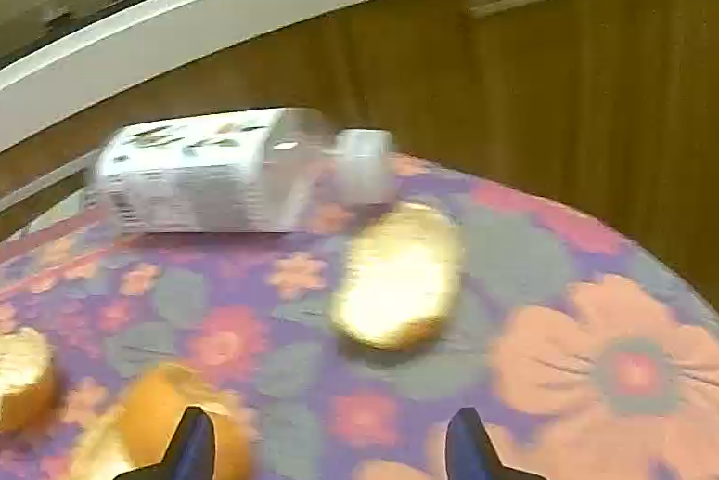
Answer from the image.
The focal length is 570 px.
the bottle width estimate (centimeters) ... 7.0
the bottle @ x=236, y=181–the flowered cloth @ x=616, y=371 distance (centimeters) ... 20.7
farther from viewpoint the bottle vs the flowered cloth ... bottle
